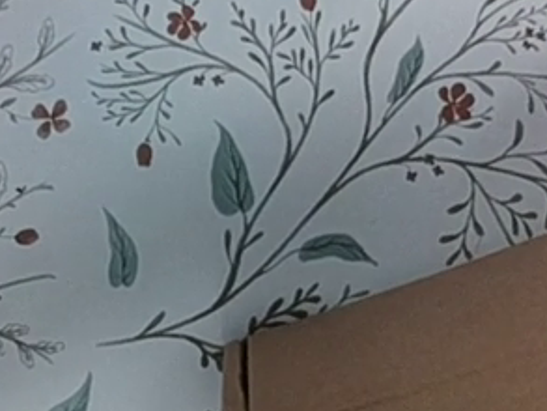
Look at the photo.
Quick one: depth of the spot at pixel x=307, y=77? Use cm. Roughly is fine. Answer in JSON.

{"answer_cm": 22}

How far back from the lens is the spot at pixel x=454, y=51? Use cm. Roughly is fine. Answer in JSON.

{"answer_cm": 23}

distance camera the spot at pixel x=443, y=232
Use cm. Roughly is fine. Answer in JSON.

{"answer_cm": 22}

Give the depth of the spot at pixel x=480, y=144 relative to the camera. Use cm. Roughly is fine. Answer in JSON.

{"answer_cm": 23}

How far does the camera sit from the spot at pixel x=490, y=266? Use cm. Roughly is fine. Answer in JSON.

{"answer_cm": 21}

